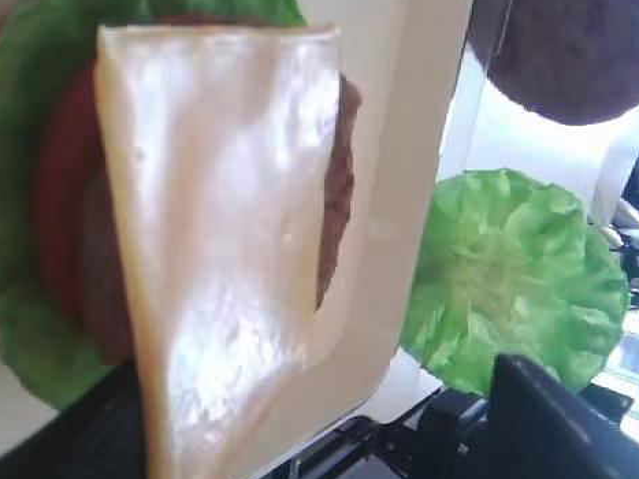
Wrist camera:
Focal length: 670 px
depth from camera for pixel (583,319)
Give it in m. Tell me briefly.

The range from the camera to pixel (583,319) is 0.310 m.

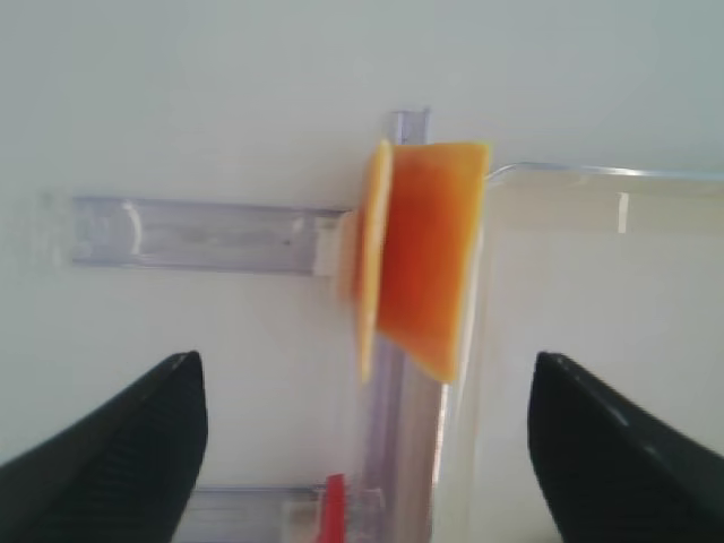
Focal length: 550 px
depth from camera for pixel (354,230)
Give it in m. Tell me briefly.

The range from the camera to pixel (354,230) is 0.244 m.

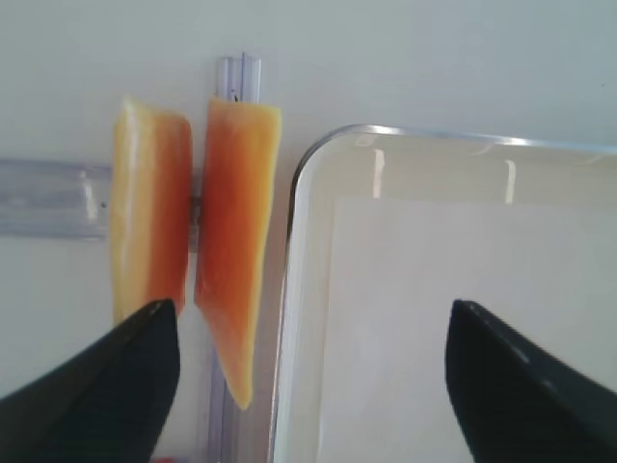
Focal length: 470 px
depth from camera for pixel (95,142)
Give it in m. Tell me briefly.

The range from the camera to pixel (95,142) is 0.213 m.

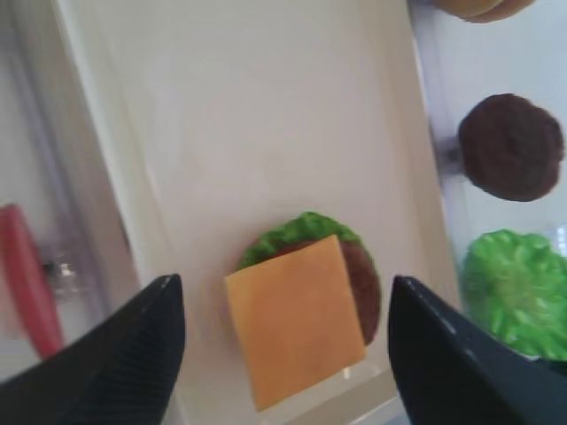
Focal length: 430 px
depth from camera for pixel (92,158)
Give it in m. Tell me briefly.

The range from the camera to pixel (92,158) is 0.264 m.

